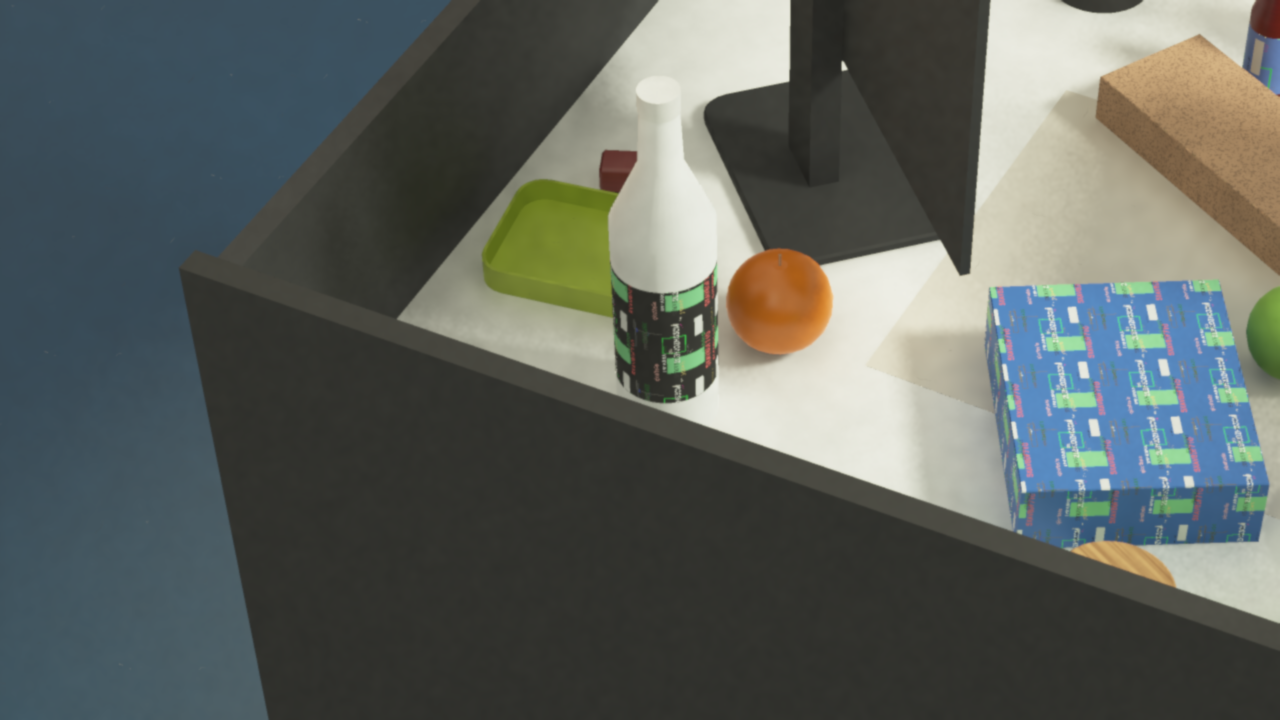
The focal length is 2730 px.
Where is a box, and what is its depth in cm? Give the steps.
Position in the image: (1123, 414)
Edge pixels: (996, 418), (1250, 410)
Span in pixels = √((1250 − 996)² + (418 − 410)²) = 254 px
Real span ≈ 17.9 cm
Depth = focal length × real span / span in pixels = 2730 × 17.9 / 254 = 192.4 cm
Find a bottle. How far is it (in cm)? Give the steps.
Position in the image: (664, 269)
Edge pixels: (610, 252), (716, 250)
Span in pixels = √((716 − 610)² + (252 − 250)²) = 106 px
Real span ≈ 7.4 cm
Depth = focal length × real span / span in pixels = 2730 × 7.4 / 106 = 190.6 cm
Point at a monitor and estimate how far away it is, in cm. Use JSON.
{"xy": [845, 160], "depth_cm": 222.6}
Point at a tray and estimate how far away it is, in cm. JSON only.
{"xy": [553, 247], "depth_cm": 217.1}
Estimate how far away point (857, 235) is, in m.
2.160
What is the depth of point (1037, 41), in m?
2.347
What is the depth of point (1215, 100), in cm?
221.2
